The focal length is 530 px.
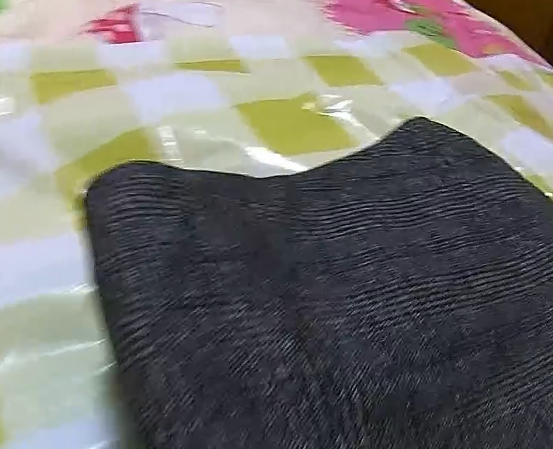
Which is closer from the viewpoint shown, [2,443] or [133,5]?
[2,443]

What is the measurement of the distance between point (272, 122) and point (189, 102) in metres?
0.058

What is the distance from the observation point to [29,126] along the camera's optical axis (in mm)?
311

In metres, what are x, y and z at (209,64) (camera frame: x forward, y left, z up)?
(0.391, 0.052, 0.126)

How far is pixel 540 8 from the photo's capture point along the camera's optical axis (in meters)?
1.096

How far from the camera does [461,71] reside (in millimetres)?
470

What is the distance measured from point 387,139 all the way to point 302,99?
112mm

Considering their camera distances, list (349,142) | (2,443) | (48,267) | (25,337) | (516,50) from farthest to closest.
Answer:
(516,50) → (349,142) → (48,267) → (25,337) → (2,443)

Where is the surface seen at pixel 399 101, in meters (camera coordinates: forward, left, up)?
(0.382, -0.090, 0.096)

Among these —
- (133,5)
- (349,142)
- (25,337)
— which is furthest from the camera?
(133,5)

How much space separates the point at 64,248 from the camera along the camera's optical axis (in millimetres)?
234

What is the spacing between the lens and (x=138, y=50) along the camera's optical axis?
1.298ft

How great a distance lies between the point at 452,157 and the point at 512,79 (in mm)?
357

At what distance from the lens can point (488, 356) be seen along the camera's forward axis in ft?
0.525

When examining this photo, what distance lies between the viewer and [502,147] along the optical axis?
1.116 ft

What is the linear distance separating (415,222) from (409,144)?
5.8 cm

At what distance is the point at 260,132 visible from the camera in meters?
0.314

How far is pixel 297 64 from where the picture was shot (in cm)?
41.5

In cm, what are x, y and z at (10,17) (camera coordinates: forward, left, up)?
(44.8, 26.4, 22.1)

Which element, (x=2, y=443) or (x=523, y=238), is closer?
(x=2, y=443)

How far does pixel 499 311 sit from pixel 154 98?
25.7cm

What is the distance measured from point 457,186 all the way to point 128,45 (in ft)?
0.983
